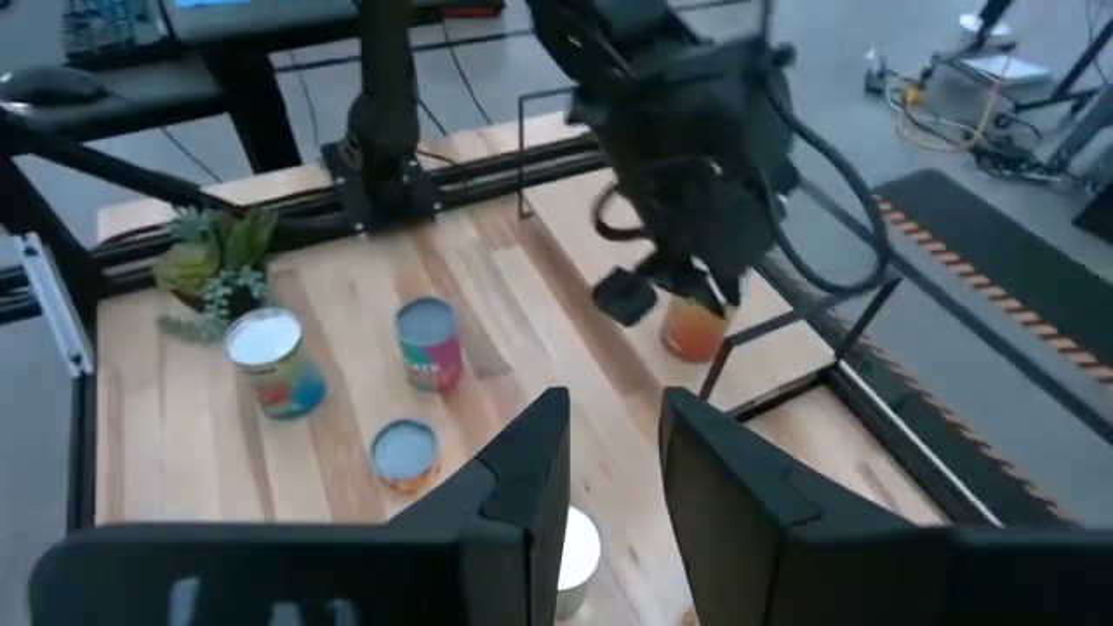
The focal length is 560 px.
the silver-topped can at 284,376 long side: 4.5 in
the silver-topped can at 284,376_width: 2.3 in
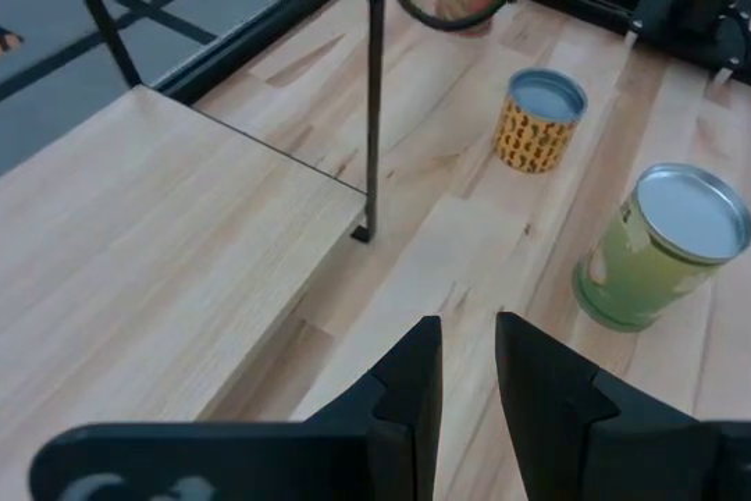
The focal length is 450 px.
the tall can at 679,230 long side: 4.6 in
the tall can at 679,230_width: 2.4 in
